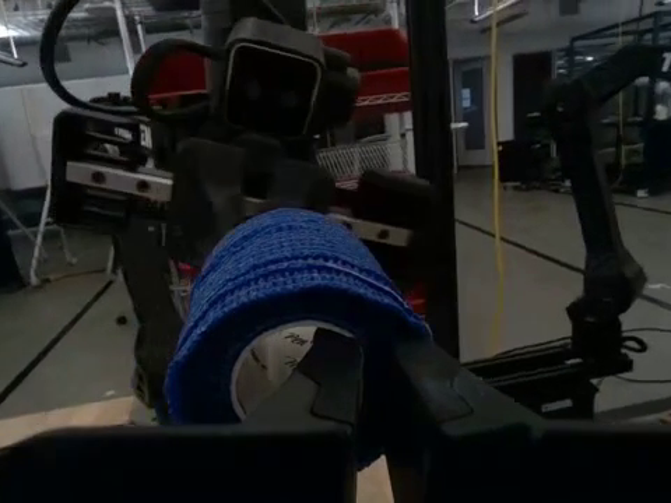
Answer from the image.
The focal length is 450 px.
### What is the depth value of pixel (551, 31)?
5.27 metres from the camera.

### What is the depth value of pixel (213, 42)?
0.26 metres from the camera.

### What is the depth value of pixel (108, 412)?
0.68 metres from the camera.

